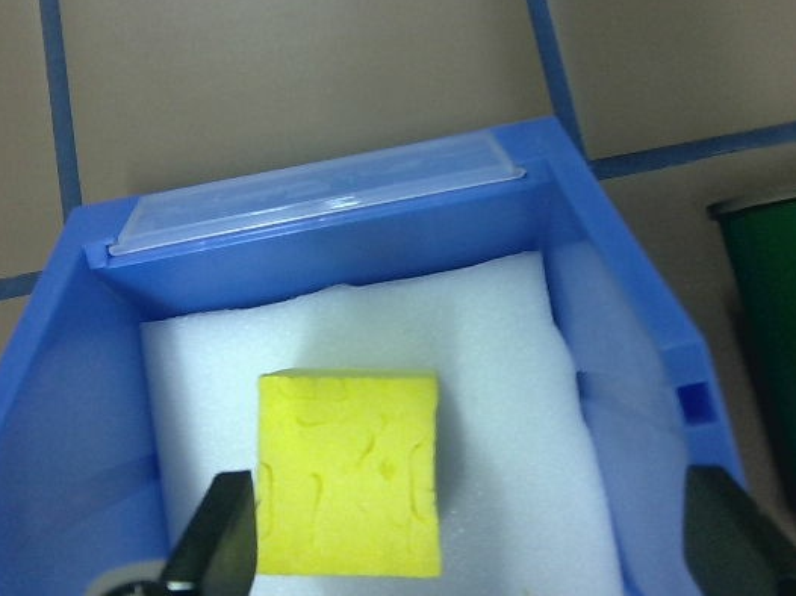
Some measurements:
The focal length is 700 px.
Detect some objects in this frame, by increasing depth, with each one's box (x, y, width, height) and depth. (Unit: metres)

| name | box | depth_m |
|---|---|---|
| yellow cube | [257, 369, 185, 209] | 0.216 |
| white foam sheet | [142, 253, 481, 343] | 0.268 |

